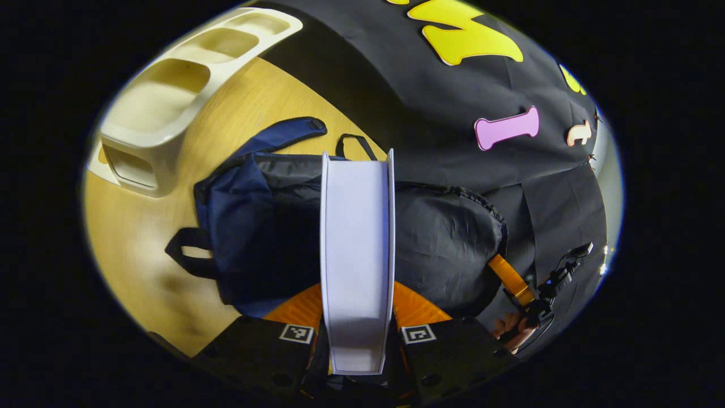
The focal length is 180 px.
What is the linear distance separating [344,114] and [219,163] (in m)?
0.399

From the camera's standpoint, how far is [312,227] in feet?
0.790

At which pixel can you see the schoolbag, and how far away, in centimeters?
(254, 226), 18.5 centimeters

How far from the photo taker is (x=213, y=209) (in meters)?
0.145

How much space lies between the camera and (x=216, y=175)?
0.156 meters

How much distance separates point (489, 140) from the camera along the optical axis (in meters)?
0.456

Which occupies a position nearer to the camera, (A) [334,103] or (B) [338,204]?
(B) [338,204]

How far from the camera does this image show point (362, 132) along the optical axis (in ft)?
1.788

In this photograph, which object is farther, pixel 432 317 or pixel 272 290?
pixel 272 290

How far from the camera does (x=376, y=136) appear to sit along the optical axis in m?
0.576

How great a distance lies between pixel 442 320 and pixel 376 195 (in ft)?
0.306

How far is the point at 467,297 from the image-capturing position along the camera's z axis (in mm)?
184

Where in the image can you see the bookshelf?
(170, 96)

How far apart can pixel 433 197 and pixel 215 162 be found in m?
0.289

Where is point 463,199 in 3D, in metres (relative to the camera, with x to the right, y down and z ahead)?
(0.128, -0.009, 0.200)

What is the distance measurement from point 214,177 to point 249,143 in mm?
92

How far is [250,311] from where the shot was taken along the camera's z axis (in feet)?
0.506

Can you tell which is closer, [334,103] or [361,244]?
[361,244]

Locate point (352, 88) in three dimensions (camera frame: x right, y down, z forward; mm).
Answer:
(-24, -336, 362)
